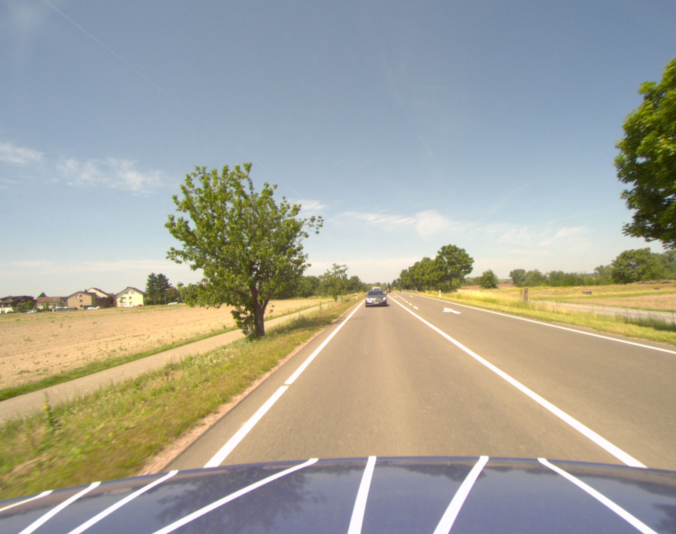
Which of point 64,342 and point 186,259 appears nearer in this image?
point 186,259

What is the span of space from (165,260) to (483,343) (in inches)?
526

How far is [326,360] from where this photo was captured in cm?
779

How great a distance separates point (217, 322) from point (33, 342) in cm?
1351

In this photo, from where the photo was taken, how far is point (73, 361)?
1733cm

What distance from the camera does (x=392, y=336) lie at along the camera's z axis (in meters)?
10.9

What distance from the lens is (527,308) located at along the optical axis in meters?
18.9

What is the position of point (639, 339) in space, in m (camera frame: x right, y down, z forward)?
(8.11, 1.92, 7.94)

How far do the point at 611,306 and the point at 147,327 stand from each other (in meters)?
42.0

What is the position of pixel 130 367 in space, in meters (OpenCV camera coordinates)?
(-8.70, 4.30, 14.83)

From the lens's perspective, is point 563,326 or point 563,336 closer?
point 563,336

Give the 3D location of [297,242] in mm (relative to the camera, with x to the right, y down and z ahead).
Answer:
(-1842, -1162, 16465)

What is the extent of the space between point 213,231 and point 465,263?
148 feet

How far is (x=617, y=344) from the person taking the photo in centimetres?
764

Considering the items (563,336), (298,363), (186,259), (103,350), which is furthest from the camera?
(103,350)

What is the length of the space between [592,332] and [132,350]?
22564 mm

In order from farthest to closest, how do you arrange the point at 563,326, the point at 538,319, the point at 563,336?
1. the point at 538,319
2. the point at 563,326
3. the point at 563,336

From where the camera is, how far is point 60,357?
18.8 meters

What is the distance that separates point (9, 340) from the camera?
2866cm

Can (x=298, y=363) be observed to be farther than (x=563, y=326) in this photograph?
No

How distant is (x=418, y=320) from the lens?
1548cm

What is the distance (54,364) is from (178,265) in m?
8.33

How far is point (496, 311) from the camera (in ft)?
62.0
